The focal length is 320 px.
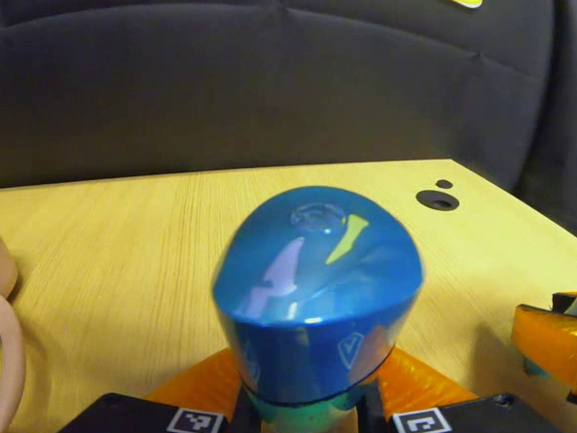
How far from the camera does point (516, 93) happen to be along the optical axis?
40.1cm

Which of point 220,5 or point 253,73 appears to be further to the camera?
point 253,73

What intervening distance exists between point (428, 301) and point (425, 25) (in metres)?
0.367

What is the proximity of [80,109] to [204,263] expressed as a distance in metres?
0.249

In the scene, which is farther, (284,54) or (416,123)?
(416,123)

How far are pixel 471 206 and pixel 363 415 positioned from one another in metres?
0.343

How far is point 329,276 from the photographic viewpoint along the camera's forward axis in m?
0.061

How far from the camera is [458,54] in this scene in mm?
339

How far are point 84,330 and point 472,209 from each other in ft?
1.347

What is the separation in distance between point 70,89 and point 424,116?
46.5 cm

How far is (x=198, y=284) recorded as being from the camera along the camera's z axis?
0.225 metres

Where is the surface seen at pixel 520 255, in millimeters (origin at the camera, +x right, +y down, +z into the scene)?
(233, 50, 256)

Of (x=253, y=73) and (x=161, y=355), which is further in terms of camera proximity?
(x=253, y=73)

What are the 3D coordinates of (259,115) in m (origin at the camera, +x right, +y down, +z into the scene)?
(-0.036, -0.133, 0.350)

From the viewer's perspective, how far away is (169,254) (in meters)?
0.252

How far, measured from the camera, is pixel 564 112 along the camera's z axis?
1.353ft

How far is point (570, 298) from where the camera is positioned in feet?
0.425

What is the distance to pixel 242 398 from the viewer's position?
0.087 meters

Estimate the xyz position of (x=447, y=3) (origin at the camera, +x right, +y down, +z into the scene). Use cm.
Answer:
(20.3, -32.0, 28.4)

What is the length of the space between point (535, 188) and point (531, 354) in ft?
1.899

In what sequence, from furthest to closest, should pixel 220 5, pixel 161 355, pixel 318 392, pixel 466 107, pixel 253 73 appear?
pixel 466 107, pixel 253 73, pixel 220 5, pixel 161 355, pixel 318 392

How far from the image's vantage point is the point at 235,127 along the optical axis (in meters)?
0.355

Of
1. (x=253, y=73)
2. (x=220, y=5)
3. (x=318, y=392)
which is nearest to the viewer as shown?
(x=318, y=392)
